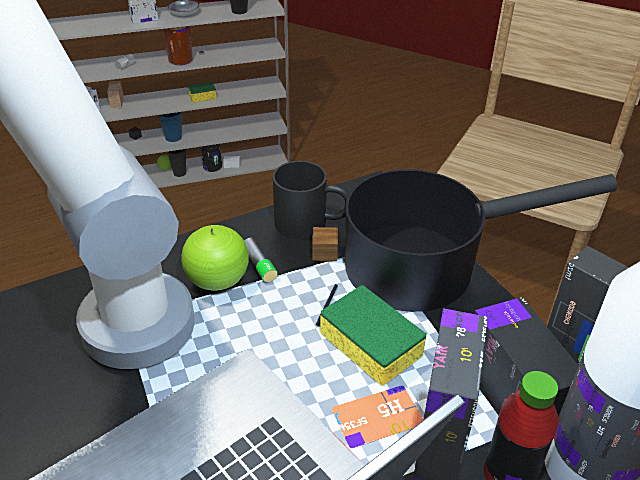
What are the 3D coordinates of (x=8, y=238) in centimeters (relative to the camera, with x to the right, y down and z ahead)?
(-106.9, -0.5, 240.5)

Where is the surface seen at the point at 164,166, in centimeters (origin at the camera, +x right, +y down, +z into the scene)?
(-59.4, -28.1, 267.6)

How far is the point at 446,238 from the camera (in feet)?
3.142

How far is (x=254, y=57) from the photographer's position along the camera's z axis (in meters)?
2.429

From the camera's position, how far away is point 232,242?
2.777 ft

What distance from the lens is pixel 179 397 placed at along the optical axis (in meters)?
0.743

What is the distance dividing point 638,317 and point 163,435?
0.458m

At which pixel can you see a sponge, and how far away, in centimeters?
(372, 334), 77.9 centimeters

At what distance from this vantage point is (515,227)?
2.480 meters

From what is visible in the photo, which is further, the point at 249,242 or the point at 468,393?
the point at 249,242

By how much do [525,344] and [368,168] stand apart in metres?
2.071

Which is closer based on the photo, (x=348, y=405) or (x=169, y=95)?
(x=348, y=405)

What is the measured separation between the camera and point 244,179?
2.683m

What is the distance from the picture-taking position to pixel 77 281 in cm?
89.3

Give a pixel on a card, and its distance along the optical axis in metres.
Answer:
(377, 416), 0.741 metres

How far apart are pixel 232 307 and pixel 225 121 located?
1927 mm

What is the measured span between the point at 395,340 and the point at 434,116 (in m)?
2.408

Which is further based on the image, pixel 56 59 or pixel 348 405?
pixel 348 405

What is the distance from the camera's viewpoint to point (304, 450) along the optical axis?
2.279ft
